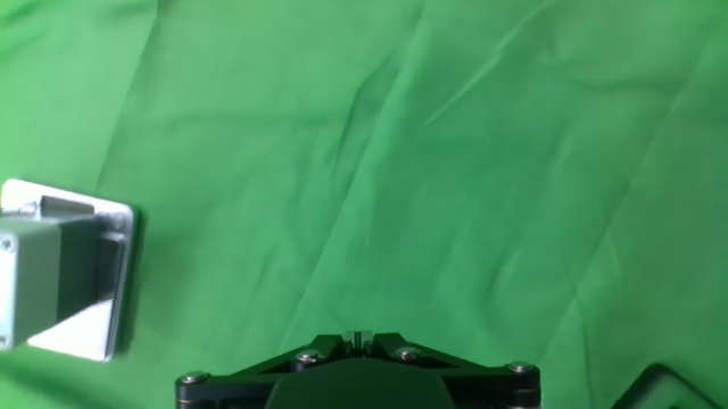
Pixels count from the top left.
**Question:** please estimate depth for point [256, 266]
Give it in centimeters.
**Answer:** It's roughly 39.5 cm from the lens.

**Question:** How far away does point [334, 175] sit from the point where this was shot? Give it in centimeters.
**Answer:** 38.0 cm from the camera.

**Question:** Please compute the straight-line distance between point [270, 308] and point [334, 175]. Give it in centimeters.
**Answer:** My estimate is 11.6 cm.

**Question:** please estimate depth for point [452, 299]
Give it in centimeters.
**Answer:** Its depth is about 38.3 cm.

**Question:** How far away from the viewer does point [145, 194] sit? Give it in centimeters.
**Answer:** Approximately 39.6 cm.

